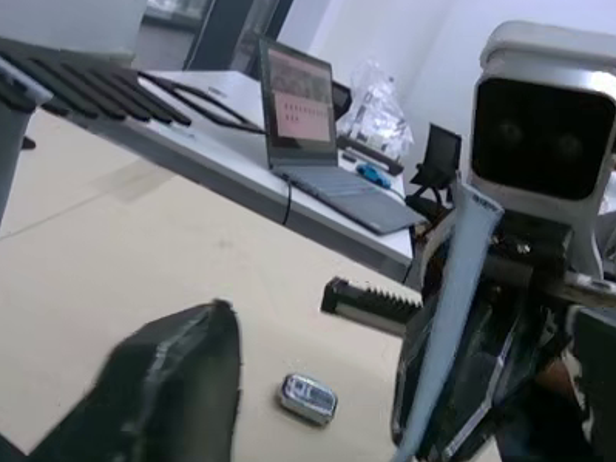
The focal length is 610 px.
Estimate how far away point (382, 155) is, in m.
1.31
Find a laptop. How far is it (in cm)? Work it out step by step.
Pixel: (297, 81)
Edges: (260, 51), (370, 229)
Apparent size = sqrt((370 - 260)**2 + (229 - 51)**2) = 209 px
Real size ~ 31.8 cm
Depth = focal length * real size / apparent size = 610 * 31.8 / 209 = 92.8 cm
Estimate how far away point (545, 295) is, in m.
0.18
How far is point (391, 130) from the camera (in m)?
1.47
